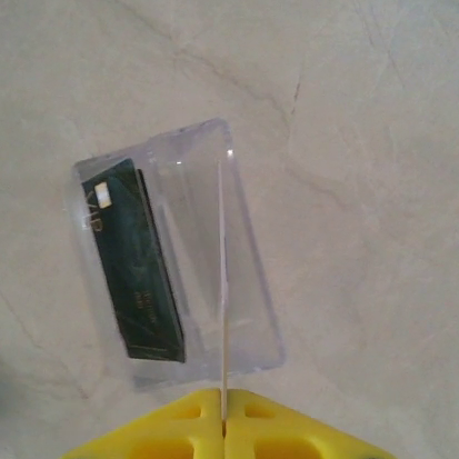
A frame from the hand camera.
From one end to the other, the dark credit card is roughly 9.0 cm.
